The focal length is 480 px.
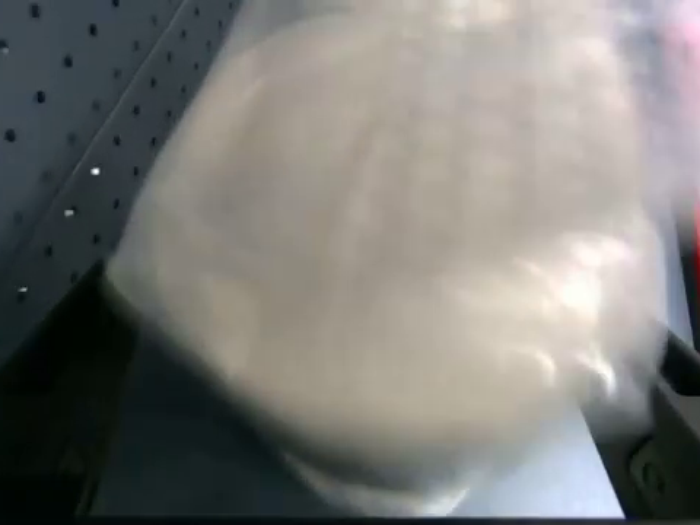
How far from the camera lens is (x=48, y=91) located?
0.218 m

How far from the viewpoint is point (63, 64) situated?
22.5cm

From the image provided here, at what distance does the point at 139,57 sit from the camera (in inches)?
10.78

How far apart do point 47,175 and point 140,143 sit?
6.9 cm

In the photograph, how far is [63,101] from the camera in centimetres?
22.6

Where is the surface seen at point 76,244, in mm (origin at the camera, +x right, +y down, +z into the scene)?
(-145, -10, 240)

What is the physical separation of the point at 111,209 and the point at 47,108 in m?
0.063

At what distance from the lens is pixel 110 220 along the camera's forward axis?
262mm

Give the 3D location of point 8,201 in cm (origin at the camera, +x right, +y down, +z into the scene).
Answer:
(-15.5, -2.8, 20.2)

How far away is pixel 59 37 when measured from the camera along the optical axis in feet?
0.726

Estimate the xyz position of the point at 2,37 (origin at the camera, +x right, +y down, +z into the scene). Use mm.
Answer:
(-151, -98, 194)

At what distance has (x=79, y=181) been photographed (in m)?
0.239

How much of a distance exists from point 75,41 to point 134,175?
0.256 ft

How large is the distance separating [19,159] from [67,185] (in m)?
0.028

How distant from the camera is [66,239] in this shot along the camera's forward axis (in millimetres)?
234

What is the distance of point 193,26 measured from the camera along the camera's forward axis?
32.5cm
